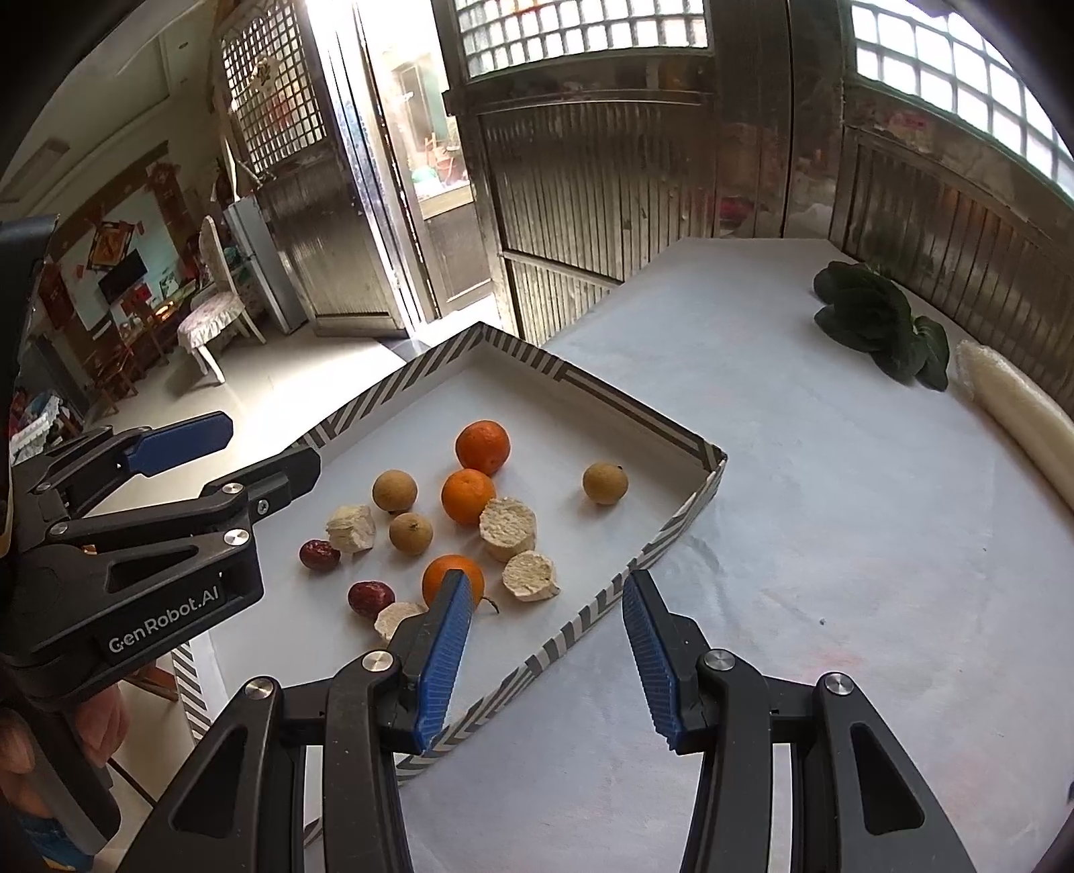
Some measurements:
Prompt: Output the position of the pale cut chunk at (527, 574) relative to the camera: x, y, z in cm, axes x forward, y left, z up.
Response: (20.0, 0.6, -4.9)

